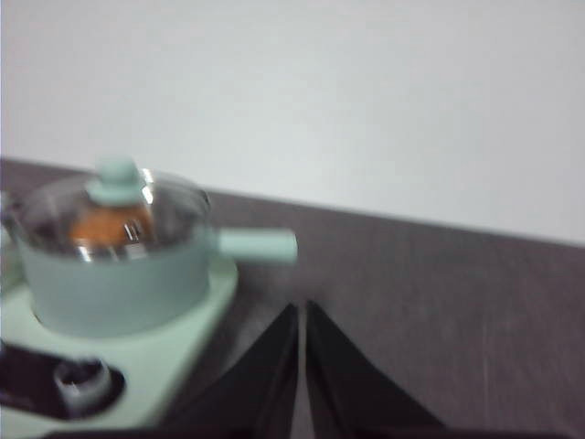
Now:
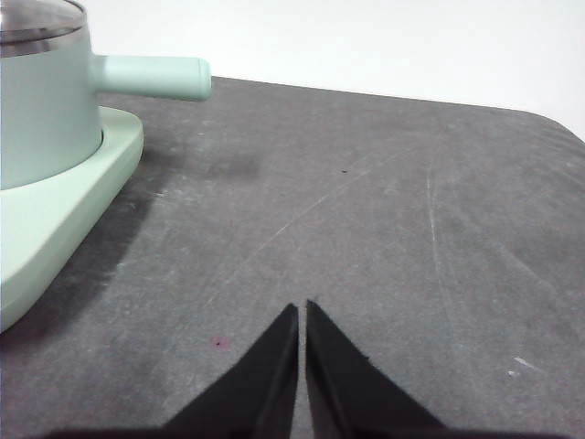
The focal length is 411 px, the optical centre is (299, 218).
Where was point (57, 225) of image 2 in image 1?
[175, 367]
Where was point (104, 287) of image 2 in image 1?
hidden
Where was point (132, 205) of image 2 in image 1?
[223, 335]
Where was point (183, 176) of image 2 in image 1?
[263, 308]
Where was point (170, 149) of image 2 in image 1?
[256, 281]
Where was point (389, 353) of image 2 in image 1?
out of view
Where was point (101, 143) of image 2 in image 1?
[207, 288]
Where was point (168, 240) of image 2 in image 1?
hidden
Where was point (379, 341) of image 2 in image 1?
out of view
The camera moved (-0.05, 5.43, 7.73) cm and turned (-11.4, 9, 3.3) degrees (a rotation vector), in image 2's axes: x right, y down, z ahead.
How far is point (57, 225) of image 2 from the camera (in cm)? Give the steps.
In image 1: (175, 367)
Lens distortion: small
With the camera's turn undone = (175, 367) rotated by (11.4, -9, -3.3) degrees = (116, 294)
Disparity in y = 294 - 225 = 69 px
Pixels from centre = 294 - 218 = 76 px
Depth = (focal length × move down - pixels from centre × move ahead) / disparity = (411 × 5.43 - 76 × 7.73) / 69 = (2231.73 - 587.48) / 69 = 1644.25 / 69 = 23.8 cm
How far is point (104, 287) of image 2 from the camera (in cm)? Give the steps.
In image 1: hidden, so can't triangulate
Depth by eye ≈ 27.3 cm
